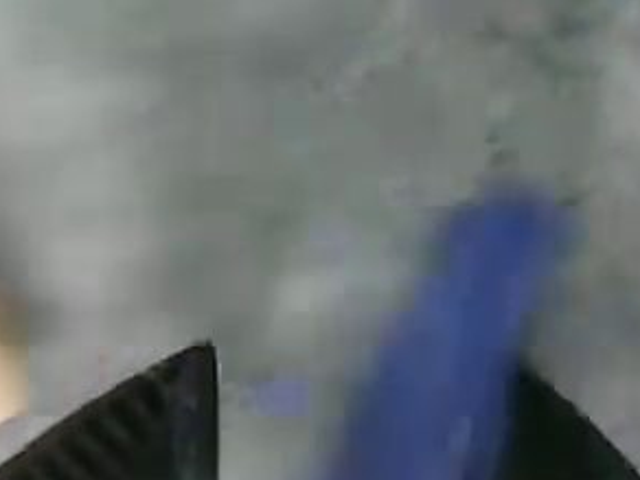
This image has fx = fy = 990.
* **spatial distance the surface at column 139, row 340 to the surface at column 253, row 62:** 4cm.
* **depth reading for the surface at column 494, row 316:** 12cm.
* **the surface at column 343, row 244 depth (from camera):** 11cm.
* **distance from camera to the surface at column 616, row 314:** 12cm.
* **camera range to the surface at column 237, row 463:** 13cm.
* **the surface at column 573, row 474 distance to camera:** 10cm.
